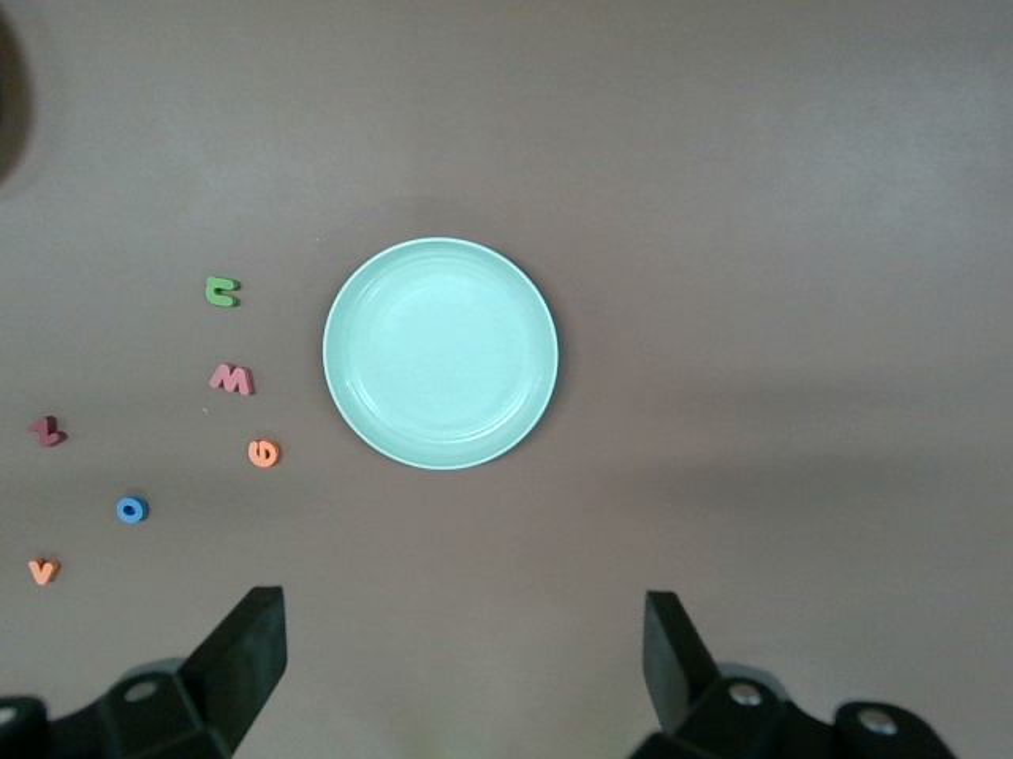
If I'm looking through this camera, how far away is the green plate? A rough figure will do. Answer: 53 cm
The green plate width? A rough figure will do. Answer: 20 cm
